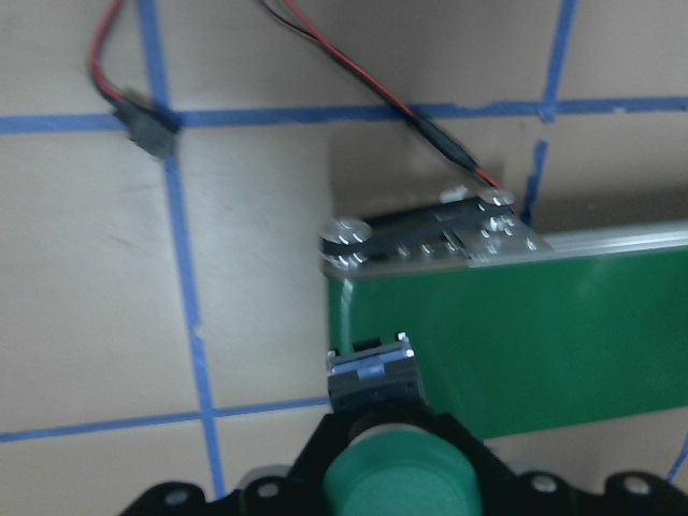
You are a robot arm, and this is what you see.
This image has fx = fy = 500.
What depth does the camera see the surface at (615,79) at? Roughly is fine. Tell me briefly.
Somewhere near 0.32 m.
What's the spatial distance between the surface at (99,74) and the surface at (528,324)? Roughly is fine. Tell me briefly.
roughly 0.29 m
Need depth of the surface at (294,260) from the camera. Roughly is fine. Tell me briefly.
Roughly 0.35 m from the viewpoint.
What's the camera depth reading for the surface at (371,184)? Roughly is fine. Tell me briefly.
0.33 m.
